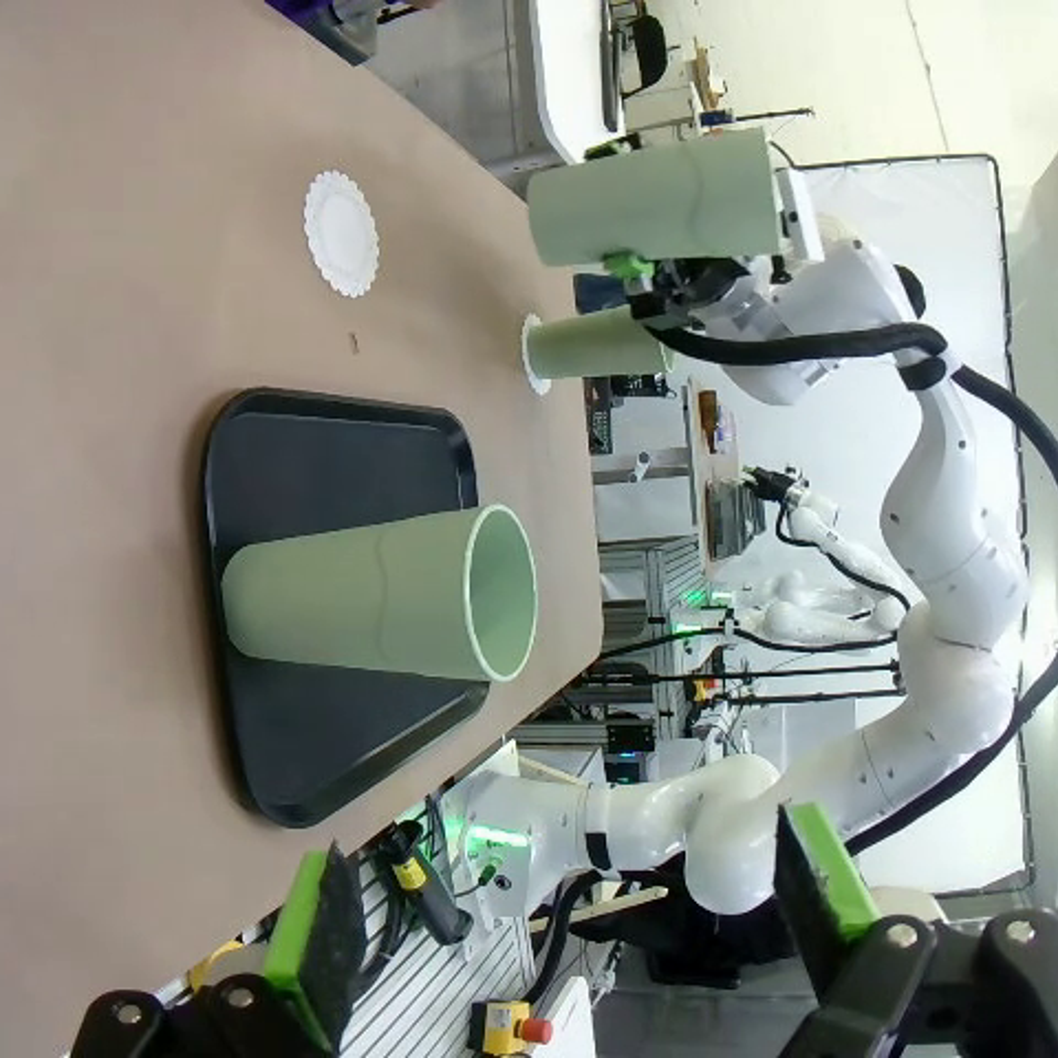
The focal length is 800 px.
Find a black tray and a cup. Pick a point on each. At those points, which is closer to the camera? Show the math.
Black tray: at (300, 463), depth: about 49.5 cm
Cup: at (433, 594), depth: about 35.2 cm
Comparison: 35.2 < 49.5
Answer: cup
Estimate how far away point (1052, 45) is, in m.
2.899
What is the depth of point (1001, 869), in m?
3.213
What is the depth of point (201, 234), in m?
0.397
